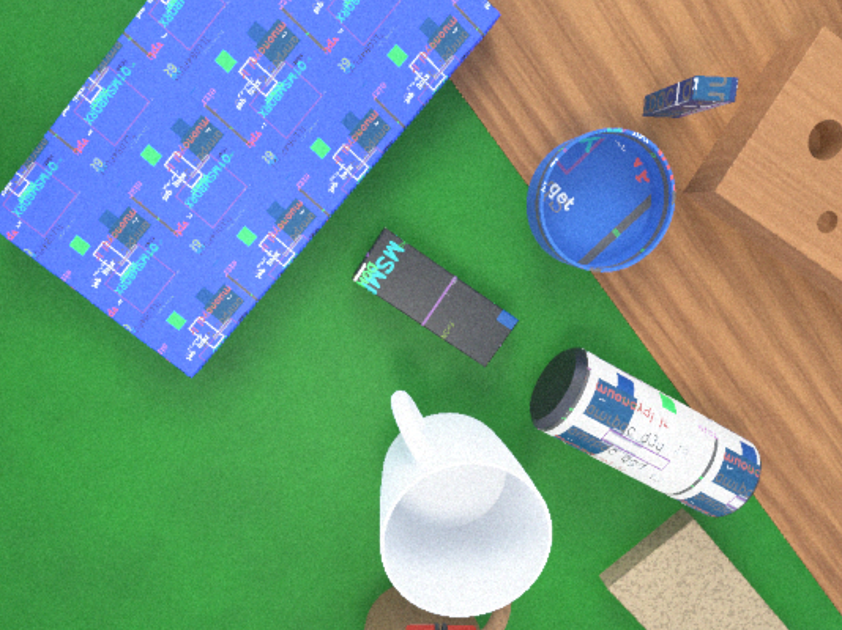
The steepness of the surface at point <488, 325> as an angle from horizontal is 0 degrees.
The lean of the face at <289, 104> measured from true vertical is 90 degrees.
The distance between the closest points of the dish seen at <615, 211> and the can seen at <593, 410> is 4 centimetres.
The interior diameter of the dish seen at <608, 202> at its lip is 7 centimetres.
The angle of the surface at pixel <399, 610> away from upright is 5 degrees.
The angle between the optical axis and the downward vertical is 11 degrees.
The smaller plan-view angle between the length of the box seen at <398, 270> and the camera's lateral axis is 35 degrees.
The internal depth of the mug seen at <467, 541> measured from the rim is 8 centimetres.
